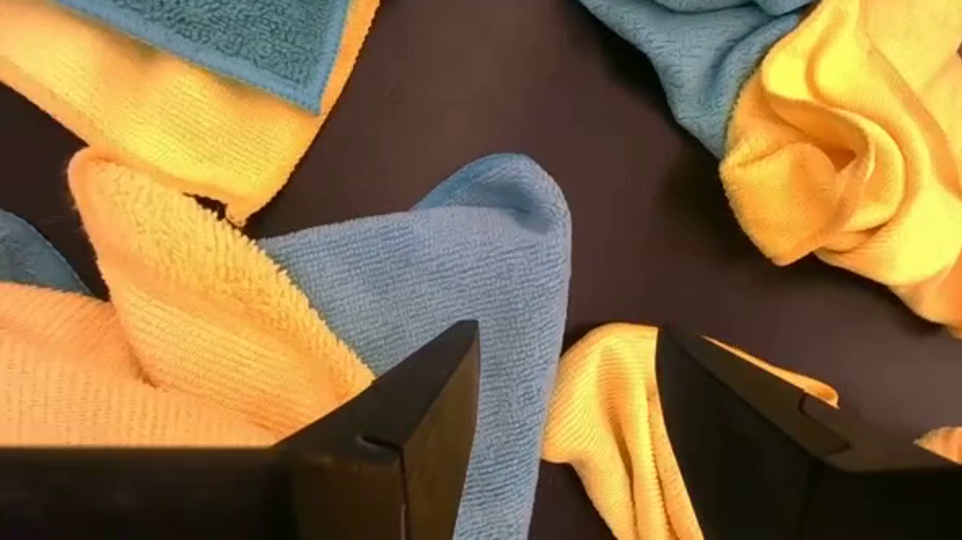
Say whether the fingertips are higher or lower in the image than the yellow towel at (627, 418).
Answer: higher
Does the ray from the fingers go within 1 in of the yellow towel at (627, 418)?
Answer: no
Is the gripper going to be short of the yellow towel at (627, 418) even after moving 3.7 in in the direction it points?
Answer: no
